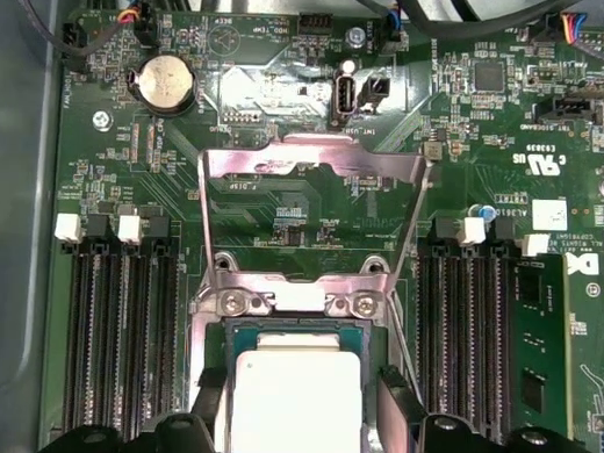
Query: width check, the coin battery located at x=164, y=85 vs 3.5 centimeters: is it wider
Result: nope
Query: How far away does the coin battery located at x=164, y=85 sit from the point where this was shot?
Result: 167 millimeters
